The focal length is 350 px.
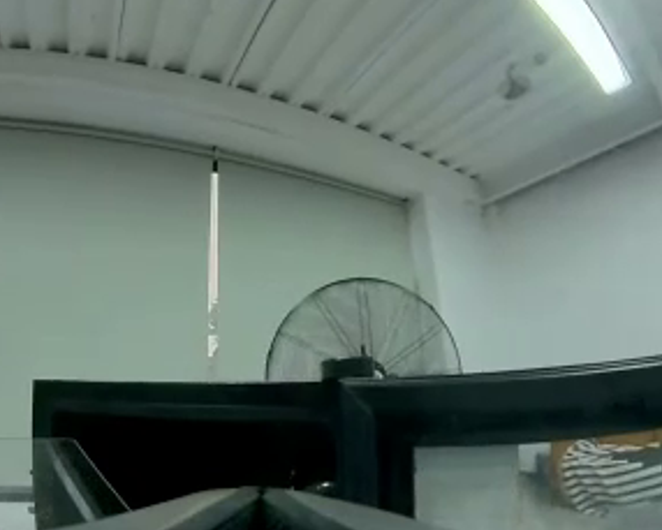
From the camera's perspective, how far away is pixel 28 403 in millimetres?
1215

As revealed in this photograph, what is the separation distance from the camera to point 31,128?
1580 millimetres

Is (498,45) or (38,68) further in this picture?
(498,45)

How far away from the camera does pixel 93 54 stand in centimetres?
163.7

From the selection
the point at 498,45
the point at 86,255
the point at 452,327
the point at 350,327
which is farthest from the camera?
the point at 452,327

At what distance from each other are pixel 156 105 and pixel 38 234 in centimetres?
101.4

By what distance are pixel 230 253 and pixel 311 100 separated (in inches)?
46.94

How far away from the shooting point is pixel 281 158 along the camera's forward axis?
245.7cm

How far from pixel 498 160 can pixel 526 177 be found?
28.5cm

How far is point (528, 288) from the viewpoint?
298.0cm

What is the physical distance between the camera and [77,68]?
5.171ft

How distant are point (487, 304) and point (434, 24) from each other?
2260mm

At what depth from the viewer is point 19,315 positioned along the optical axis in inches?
51.39

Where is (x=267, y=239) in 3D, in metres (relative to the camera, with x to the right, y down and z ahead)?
(-0.408, -0.171, 2.246)

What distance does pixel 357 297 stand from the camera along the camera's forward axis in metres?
1.374

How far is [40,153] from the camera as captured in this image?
158.6cm

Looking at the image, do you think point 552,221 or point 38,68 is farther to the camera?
point 552,221

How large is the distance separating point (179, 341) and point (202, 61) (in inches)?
65.73

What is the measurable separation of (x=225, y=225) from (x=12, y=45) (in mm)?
1723

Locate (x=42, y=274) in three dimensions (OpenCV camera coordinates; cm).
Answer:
(-147.4, 0.1, 143.0)

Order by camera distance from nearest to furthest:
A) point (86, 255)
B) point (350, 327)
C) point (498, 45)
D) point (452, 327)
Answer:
point (350, 327), point (86, 255), point (498, 45), point (452, 327)

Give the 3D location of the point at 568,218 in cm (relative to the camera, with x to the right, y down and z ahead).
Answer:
(200.6, -43.1, 278.9)

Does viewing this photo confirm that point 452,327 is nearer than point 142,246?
No
